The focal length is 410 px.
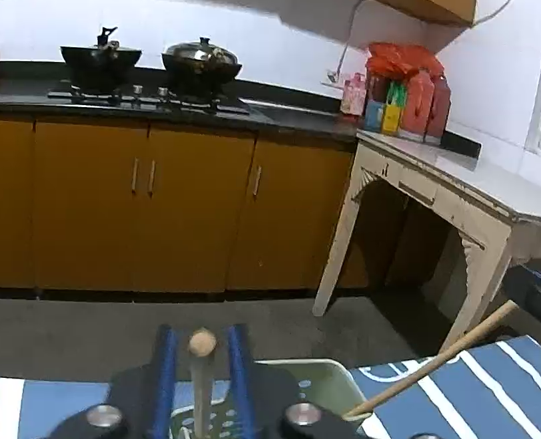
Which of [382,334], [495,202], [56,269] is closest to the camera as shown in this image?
[495,202]

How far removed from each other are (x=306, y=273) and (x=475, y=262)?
90.7cm

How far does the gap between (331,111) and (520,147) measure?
101.4 centimetres

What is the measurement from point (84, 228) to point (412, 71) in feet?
5.55

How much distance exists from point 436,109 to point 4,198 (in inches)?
78.50

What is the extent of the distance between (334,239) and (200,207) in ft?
1.84

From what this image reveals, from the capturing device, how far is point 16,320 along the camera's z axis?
49.50 inches

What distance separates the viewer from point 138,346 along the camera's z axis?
1331mm

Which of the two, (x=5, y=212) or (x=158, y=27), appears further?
(x=158, y=27)

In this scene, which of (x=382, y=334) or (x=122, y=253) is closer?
(x=122, y=253)

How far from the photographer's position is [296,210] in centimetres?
163.6

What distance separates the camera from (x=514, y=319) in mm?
1636

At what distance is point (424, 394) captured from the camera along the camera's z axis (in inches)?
19.79

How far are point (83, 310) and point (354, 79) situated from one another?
1699 mm

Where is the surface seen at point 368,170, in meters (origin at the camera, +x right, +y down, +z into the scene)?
(0.364, -0.181, 1.483)

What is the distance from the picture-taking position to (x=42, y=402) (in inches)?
13.25

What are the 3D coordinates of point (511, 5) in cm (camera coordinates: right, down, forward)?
(125.1, -105.9, 158.4)

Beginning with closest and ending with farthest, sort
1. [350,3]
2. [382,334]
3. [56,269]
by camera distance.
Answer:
[56,269]
[382,334]
[350,3]

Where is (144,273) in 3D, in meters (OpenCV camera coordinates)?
(-0.481, 0.209, 1.516)

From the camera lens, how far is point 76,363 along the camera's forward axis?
3.827 ft

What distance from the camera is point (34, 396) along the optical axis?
0.34m

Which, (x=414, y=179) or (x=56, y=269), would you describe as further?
(x=56, y=269)

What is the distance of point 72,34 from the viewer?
1521 mm
